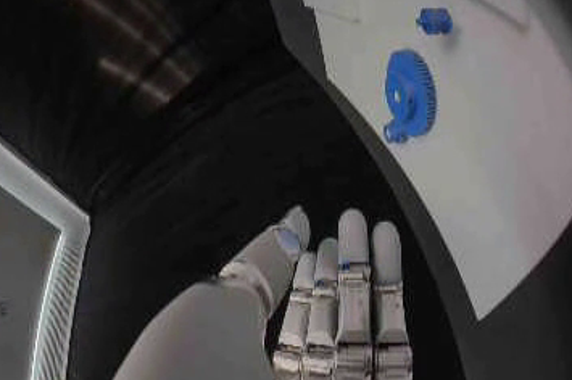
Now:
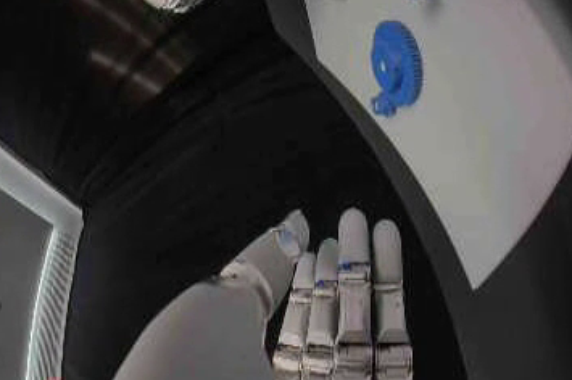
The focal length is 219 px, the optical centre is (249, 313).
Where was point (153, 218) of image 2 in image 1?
[161, 227]
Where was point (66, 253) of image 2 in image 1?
[73, 259]
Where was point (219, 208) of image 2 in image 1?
[227, 220]
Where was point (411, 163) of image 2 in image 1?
[422, 193]
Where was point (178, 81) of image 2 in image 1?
[186, 91]
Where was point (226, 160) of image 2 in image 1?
[234, 171]
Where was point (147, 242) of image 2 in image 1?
[154, 251]
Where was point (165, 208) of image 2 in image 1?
[172, 218]
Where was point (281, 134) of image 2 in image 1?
[288, 147]
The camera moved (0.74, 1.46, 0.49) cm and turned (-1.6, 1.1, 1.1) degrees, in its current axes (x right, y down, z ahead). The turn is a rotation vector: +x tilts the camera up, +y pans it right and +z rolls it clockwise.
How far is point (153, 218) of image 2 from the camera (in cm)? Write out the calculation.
Match in image 1: (161, 227)
Lens distortion: too large to triangulate
Depth ≈ 108.3 cm
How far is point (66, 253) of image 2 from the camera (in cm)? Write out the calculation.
Match in image 1: (73, 259)
Lens distortion: too large to triangulate
Depth ≈ 145.8 cm
